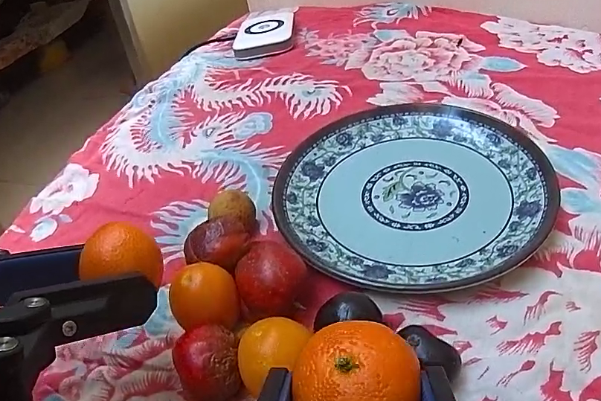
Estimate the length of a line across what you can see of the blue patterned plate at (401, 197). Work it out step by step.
True span ≈ 14.7 cm
Edge pixels: (273, 199), (558, 199)
Span in the image = 558 − 273 = 285 px
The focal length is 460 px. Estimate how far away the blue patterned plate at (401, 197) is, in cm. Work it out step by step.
Distance = focal length × true span / span in the image = 460 × 14.7 / 285 = 23.7 cm
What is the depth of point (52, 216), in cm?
28.1
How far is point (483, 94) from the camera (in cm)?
31.8
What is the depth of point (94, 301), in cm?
12.9
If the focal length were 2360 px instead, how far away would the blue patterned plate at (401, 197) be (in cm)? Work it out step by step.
Distance = focal length × true span / span in the image = 2360 × 14.7 / 285 = 121.7 cm
